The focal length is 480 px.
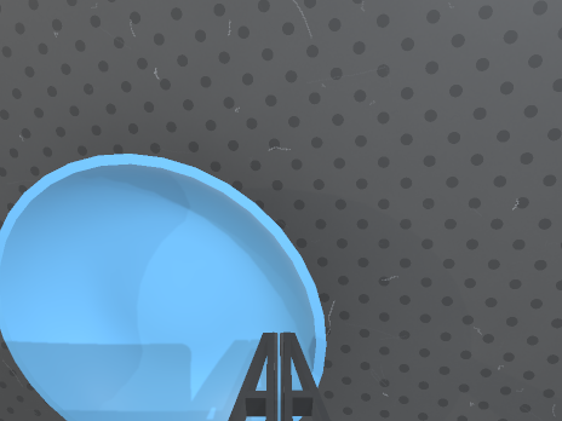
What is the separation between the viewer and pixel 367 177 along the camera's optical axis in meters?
0.147

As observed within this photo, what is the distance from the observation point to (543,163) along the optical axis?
0.448 feet

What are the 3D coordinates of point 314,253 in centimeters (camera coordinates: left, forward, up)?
(-1.1, 15.9, -1.4)

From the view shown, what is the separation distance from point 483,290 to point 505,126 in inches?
2.06

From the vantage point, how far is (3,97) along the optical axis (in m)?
0.162

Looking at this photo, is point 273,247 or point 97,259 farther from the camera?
point 97,259

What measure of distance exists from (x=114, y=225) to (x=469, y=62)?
0.404 ft

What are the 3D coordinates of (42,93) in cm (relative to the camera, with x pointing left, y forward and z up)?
(7.9, 15.9, 3.9)

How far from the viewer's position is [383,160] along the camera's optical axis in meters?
0.145

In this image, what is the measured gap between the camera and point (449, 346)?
161 mm

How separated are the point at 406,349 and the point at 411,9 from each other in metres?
0.109

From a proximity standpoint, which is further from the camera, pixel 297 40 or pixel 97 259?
pixel 97 259

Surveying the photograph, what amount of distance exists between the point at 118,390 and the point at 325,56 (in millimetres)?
140

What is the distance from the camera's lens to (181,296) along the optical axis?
0.557 feet

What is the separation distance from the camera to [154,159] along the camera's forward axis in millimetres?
132

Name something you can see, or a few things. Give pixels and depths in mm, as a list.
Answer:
- bowl (148, 298): 173 mm

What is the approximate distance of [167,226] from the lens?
162 mm
